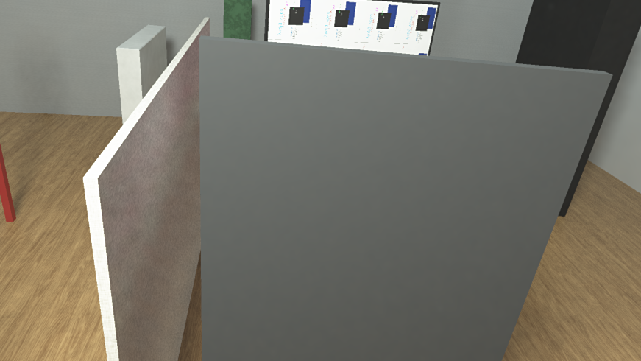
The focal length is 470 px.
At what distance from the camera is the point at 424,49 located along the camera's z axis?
1544mm

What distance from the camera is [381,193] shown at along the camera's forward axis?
2.165 feet

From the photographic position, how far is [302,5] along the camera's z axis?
132.7cm

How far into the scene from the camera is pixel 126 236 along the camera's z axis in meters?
0.88

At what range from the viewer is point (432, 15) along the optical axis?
149.7 cm

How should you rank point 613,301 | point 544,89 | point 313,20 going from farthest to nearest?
1. point 613,301
2. point 313,20
3. point 544,89

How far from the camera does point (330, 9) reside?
1364 millimetres

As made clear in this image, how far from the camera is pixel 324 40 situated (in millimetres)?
1398

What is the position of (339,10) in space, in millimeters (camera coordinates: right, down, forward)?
(56, -495, 1375)

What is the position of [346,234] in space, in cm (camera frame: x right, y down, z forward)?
(3.9, 7.9, 68.5)

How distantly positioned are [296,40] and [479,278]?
0.89m

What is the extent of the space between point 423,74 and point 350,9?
881 millimetres

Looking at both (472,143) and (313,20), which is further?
(313,20)

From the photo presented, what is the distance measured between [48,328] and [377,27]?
5.069ft

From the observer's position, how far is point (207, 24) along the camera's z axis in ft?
6.64

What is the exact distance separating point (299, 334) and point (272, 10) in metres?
0.90

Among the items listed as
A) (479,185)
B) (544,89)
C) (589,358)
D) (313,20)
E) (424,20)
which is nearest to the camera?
(544,89)

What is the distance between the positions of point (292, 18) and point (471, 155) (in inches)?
33.69

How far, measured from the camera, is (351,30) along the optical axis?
4.649ft

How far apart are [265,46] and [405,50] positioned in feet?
3.46

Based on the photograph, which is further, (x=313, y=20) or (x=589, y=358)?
(x=589, y=358)

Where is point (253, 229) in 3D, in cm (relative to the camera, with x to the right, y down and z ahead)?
(-9.5, 6.9, 66.5)
